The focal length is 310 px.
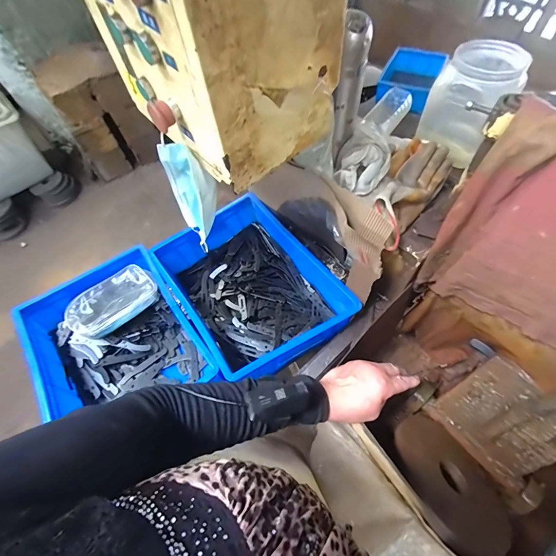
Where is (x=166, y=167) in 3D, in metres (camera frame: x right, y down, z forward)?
(-0.175, -0.173, 0.485)

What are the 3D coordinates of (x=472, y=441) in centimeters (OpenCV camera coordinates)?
(32.9, 27.6, 52.1)

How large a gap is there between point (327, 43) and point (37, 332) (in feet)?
2.63

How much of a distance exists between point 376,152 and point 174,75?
33.6cm

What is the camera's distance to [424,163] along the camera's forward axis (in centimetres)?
53.5

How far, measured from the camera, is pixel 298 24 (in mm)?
328

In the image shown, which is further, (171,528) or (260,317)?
(260,317)

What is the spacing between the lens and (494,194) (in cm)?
41.7

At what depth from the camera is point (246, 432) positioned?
362 millimetres

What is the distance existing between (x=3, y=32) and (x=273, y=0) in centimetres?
181.9

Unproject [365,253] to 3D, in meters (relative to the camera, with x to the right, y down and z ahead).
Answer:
(0.150, -0.042, 0.526)

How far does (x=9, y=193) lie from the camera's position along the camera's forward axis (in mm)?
1538

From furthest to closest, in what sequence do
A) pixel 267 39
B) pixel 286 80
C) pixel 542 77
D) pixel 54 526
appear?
pixel 542 77 → pixel 286 80 → pixel 267 39 → pixel 54 526

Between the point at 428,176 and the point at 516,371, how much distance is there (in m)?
0.34

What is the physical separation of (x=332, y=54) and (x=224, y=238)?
51.4 centimetres

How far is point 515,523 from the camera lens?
48.5 centimetres

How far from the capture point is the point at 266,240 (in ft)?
2.65

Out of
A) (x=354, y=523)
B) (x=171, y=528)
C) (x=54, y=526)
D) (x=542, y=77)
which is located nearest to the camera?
(x=54, y=526)

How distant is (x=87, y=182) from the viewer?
182.3cm

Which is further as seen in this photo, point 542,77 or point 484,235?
point 542,77

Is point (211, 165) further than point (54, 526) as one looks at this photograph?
Yes

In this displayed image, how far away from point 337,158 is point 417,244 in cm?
22.0

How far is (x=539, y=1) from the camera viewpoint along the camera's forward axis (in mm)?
1636
